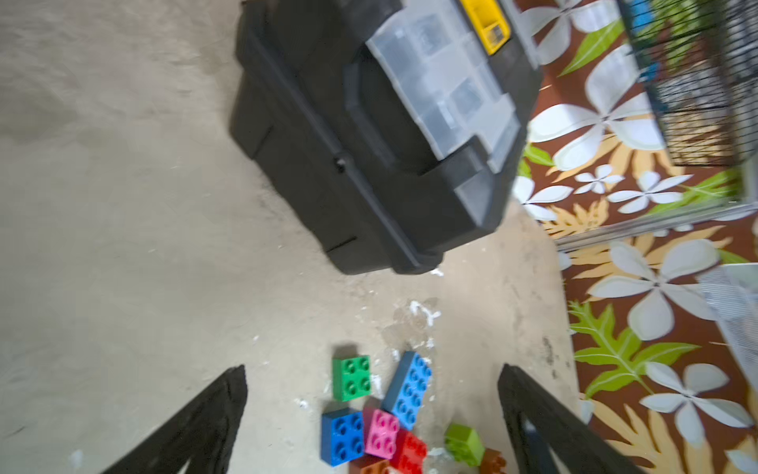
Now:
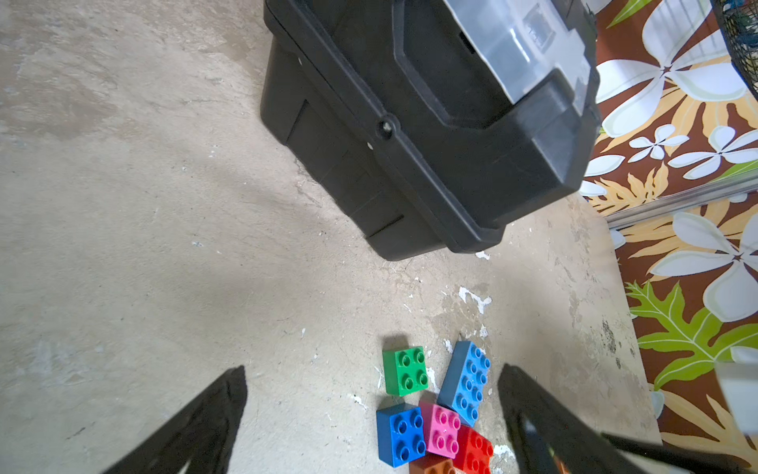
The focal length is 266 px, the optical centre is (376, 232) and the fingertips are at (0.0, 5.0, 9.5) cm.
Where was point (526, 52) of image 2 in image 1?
[452, 120]
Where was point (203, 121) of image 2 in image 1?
[170, 132]
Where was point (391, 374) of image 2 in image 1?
[337, 380]
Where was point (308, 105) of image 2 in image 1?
[274, 130]
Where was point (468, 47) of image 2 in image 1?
[406, 110]
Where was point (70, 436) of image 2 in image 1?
[10, 435]
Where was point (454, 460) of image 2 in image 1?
[390, 460]
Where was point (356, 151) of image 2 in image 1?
[317, 175]
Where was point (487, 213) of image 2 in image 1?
[424, 243]
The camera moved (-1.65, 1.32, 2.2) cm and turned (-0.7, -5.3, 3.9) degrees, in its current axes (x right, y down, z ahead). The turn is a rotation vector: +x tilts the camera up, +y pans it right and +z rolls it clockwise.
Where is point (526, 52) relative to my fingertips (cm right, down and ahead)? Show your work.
Match in image 1: (452, 120)
Lens distortion: small
With the camera's turn undone = (452, 120) rotated by (0.7, 5.3, -3.9) degrees = (472, 107)
Shift in y = 107 - 52 = 55 px
Pixels from centre = 107 - 232 = -125 px
Depth = (focal length × move down - pixels from centre × move ahead) / shift = (266 × 1.32 - (-125) × 2.2) / 55 = (351.12 - (-275)) / 55 = 626.12 / 55 = 11.4 cm
Right of the camera ≈ 6.5 cm
Down from the camera ≈ -7.2 cm
From the fingertips = (right, down, depth) - fingertips = (6.5, -7.2, 11.4) - (0.0, 5.0, 9.5) = (6.5, -12.2, 1.9) cm
Between the fingers? no
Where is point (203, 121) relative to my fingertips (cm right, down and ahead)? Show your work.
Match in image 1: (170, 132)
Lens distortion: small
With the camera's turn undone = (170, 132) rotated by (0.7, 5.3, -3.9) degrees = (200, 147)
Shift in y = 147 - 121 = 26 px
Pixels from centre = 147 - 232 = -85 px
Depth = (focal length × move down - pixels from centre × move ahead) / shift = (266 × 1.32 - (-85) × 2.2) / 26 = (351.12 - (-187)) / 26 = 538.12 / 26 = 20.7 cm
Right of the camera ≈ -13.4 cm
Down from the camera ≈ -8.1 cm
From the fingertips = (right, down, depth) - fingertips = (-13.4, -8.1, 20.7) - (0.0, 5.0, 9.5) = (-13.4, -13.1, 11.2) cm
Between the fingers? no
